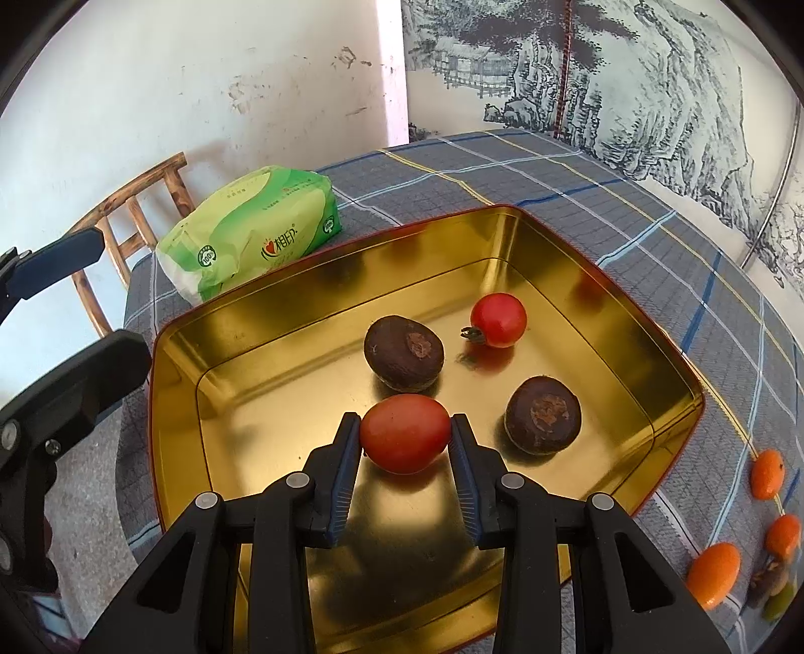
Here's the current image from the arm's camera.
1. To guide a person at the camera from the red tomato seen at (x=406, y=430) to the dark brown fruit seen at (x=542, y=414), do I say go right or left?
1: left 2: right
2
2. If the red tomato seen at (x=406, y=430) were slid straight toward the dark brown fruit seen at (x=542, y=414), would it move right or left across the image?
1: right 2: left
1
